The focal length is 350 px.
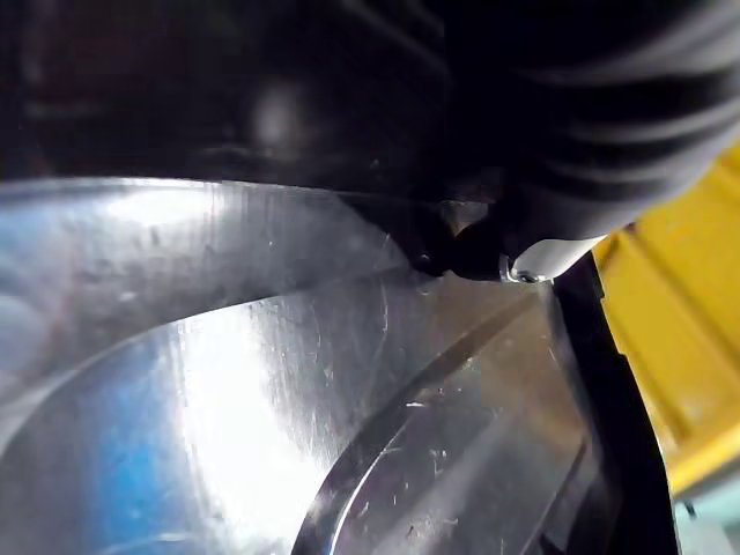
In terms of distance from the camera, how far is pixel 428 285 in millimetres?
101

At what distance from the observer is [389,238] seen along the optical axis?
0.295ft

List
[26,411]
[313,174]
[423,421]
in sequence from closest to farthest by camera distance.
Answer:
[26,411] < [313,174] < [423,421]

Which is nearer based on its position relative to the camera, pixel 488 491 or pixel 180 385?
pixel 180 385

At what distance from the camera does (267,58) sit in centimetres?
5.3

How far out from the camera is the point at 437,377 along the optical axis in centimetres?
10.3

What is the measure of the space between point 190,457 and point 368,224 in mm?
59

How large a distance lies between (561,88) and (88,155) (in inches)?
2.68

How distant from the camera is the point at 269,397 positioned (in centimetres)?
7.1

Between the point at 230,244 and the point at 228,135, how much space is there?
1.9 centimetres

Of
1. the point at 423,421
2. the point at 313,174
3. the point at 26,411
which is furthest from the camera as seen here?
the point at 423,421

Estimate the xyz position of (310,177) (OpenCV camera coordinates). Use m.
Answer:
(-0.014, -0.023, 0.073)

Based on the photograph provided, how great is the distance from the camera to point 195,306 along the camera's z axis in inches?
2.52

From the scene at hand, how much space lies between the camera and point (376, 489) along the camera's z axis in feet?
0.29

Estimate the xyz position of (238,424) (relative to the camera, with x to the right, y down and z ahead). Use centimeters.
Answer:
(-2.6, 2.5, 6.6)

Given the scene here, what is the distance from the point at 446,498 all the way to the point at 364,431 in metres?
0.04

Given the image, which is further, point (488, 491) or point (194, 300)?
point (488, 491)

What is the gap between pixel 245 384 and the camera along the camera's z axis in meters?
0.07

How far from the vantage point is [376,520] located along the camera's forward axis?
0.09 metres

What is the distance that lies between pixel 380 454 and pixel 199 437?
47mm

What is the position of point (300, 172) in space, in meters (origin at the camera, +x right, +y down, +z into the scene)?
(-0.016, -0.024, 0.071)

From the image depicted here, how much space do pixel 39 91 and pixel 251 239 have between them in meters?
0.04
